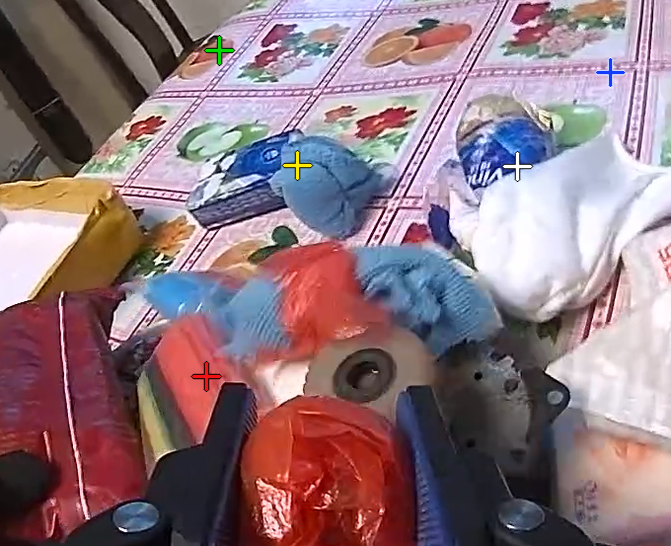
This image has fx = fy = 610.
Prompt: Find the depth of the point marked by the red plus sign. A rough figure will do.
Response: 20 cm

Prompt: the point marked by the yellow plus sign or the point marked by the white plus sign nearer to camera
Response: the point marked by the white plus sign

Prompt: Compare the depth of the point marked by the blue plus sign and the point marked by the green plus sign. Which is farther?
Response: the point marked by the green plus sign

